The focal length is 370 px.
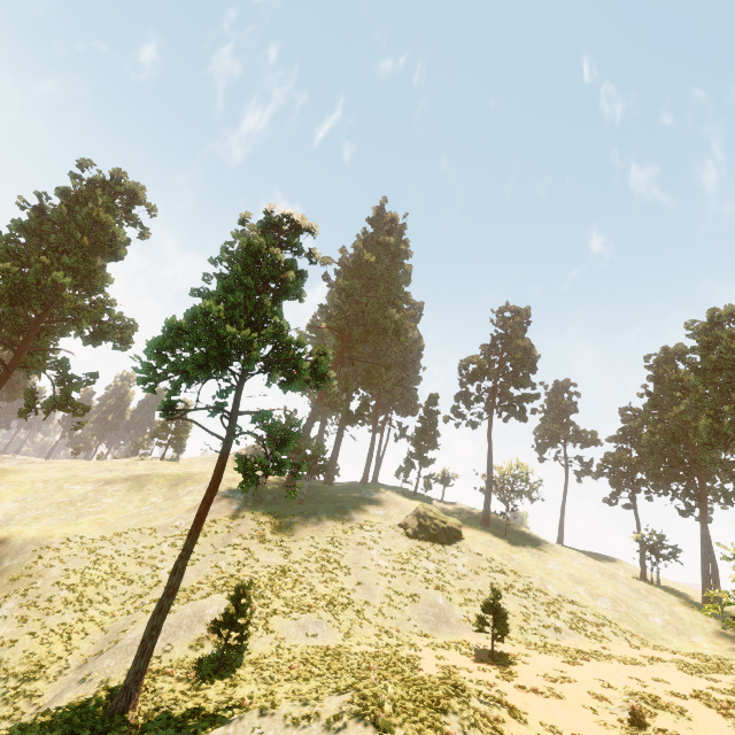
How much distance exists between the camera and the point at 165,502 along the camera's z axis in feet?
127

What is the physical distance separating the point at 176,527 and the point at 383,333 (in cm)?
3703

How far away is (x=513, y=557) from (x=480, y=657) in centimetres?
1728

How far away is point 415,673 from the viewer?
1681 centimetres

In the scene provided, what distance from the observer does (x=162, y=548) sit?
2942 cm

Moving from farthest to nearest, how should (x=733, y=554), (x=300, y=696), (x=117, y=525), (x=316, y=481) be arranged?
(x=316, y=481), (x=117, y=525), (x=733, y=554), (x=300, y=696)

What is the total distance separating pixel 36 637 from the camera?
1989 cm

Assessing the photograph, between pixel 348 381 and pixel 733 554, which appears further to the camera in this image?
pixel 348 381

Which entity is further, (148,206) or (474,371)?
(474,371)

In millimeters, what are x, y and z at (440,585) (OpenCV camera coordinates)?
(5593, 16692, 28188)

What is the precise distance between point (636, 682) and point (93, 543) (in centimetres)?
3682

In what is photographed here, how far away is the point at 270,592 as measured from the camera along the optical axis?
2347cm

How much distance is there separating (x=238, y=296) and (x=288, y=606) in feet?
60.7

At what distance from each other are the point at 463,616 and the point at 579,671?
736cm

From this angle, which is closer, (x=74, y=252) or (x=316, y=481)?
(x=74, y=252)

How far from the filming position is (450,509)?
53.5 m

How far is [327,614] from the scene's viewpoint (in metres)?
22.0

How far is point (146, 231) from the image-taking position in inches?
1471

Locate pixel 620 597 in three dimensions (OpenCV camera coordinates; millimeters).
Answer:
(22631, 20579, 32844)

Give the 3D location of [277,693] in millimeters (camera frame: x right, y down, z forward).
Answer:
(-3553, 12832, 14484)

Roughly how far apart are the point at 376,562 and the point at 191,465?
3871 cm

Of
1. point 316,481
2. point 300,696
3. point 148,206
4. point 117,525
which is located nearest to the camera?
point 300,696

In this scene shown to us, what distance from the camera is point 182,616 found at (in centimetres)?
1944
